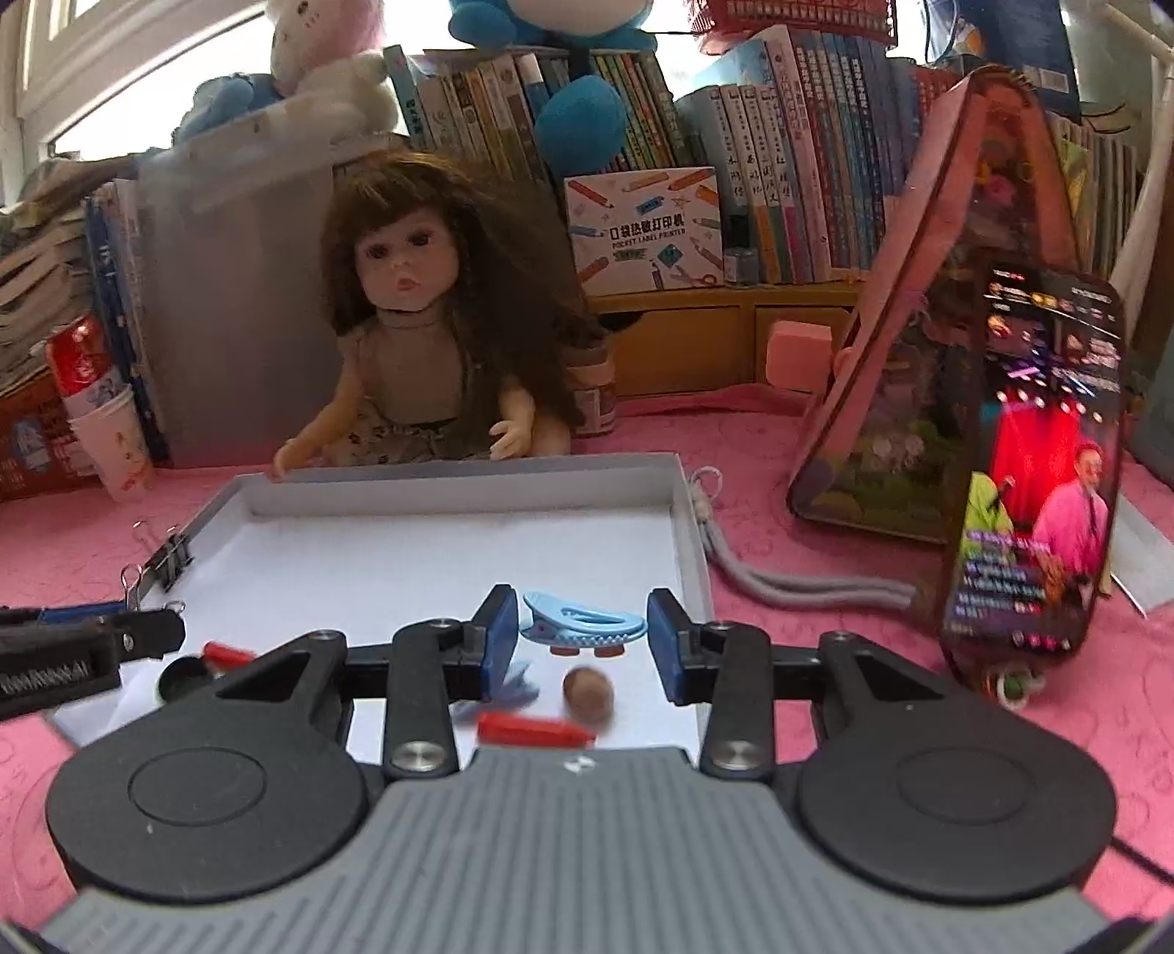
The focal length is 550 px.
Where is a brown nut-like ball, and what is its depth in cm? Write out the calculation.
Location: (588, 694)
Edge pixels: (563, 695), (613, 695)
Apparent size = 613 - 563 = 50 px
Physical size ~ 1.9 cm
Depth = focal length * physical size / apparent size = 550 * 1.9 / 50 = 20.9 cm
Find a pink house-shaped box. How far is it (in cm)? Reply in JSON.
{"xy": [947, 353], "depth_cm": 21.9}
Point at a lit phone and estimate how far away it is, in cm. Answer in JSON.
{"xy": [1043, 470], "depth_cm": 16.3}
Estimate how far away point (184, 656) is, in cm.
21.2
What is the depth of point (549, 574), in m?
0.28
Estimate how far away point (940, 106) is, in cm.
19.6
